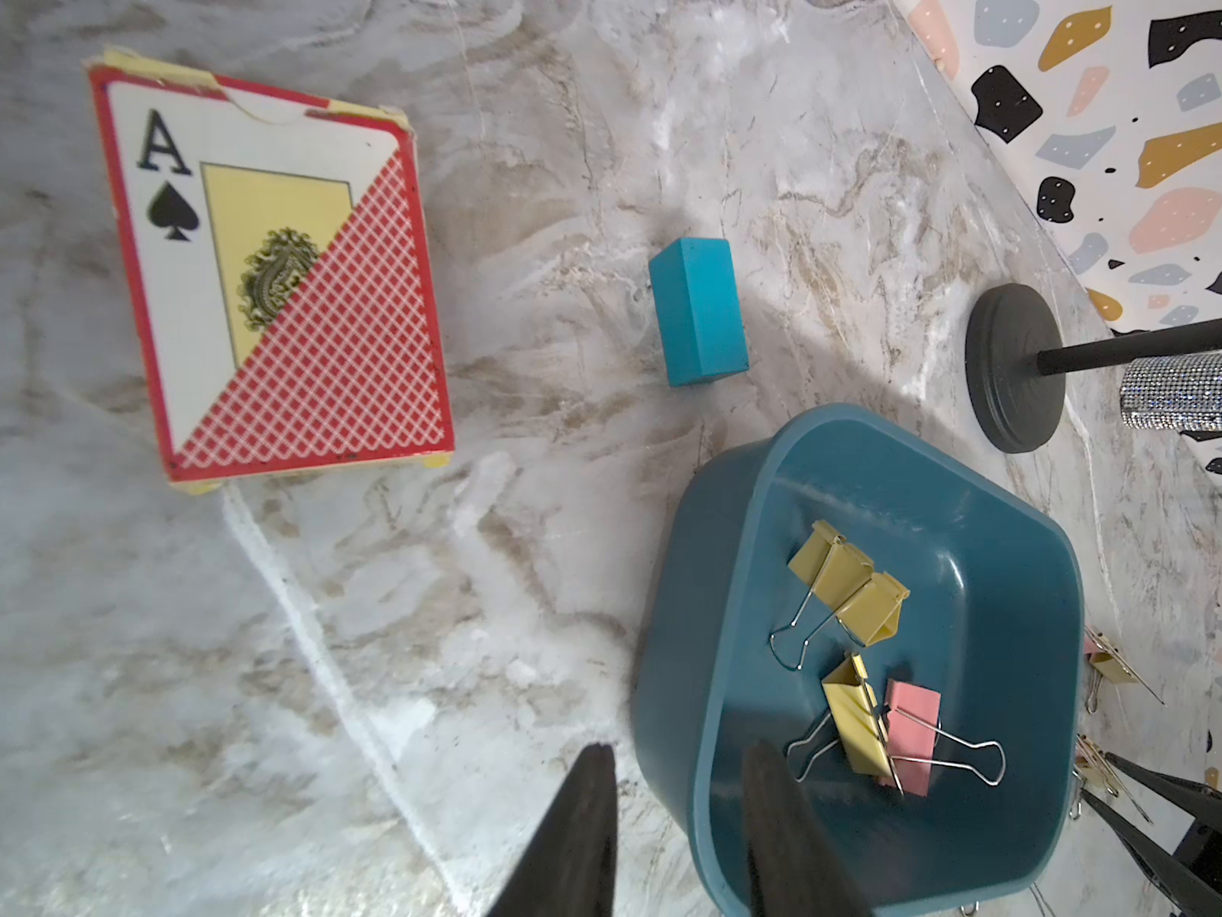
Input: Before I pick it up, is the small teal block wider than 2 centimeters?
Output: yes
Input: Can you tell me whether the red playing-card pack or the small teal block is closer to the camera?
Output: the red playing-card pack
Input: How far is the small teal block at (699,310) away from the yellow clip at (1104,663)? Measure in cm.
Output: 46.5 centimeters
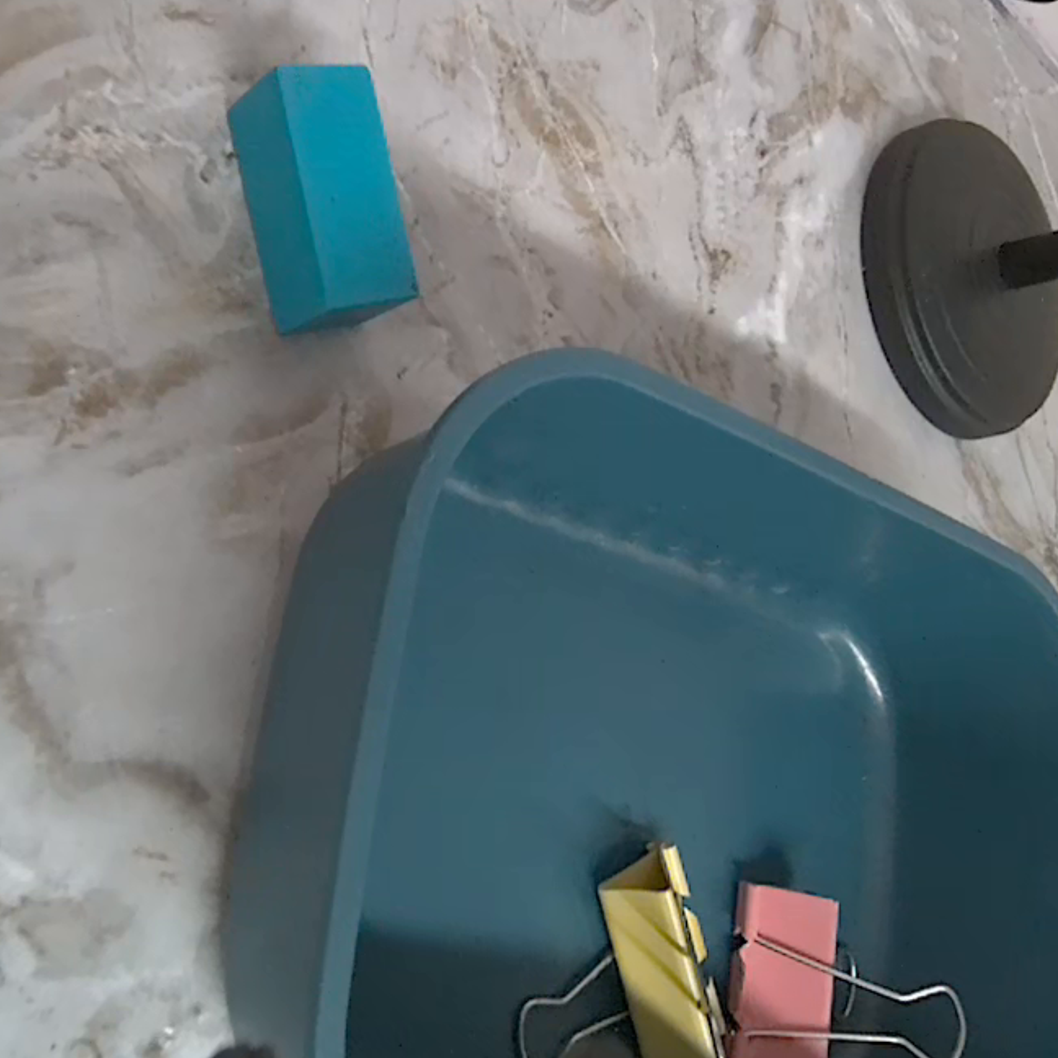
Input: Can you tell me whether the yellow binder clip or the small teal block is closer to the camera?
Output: the small teal block
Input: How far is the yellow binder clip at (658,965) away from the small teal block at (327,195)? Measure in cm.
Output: 19.1 centimeters
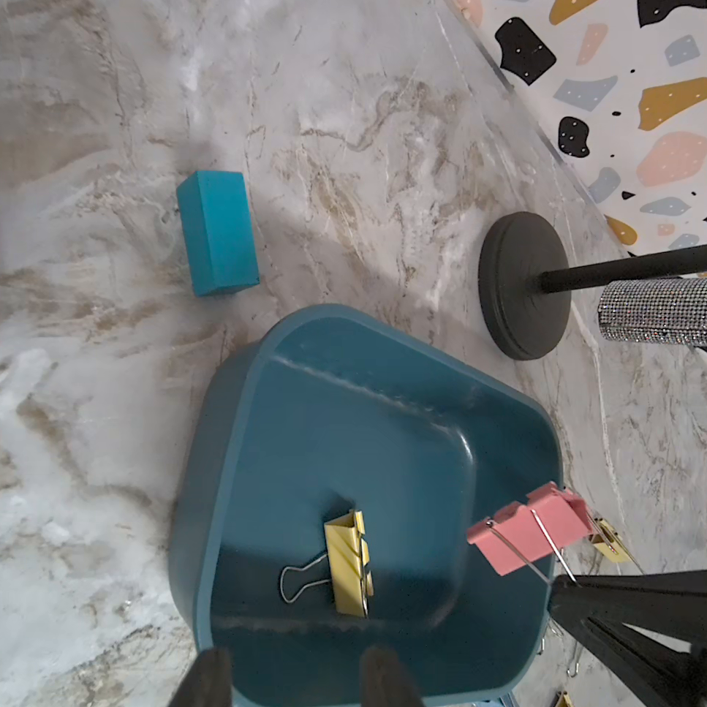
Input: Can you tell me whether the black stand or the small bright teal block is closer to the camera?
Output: the small bright teal block
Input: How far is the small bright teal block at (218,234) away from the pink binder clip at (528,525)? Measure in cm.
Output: 18.1 centimeters
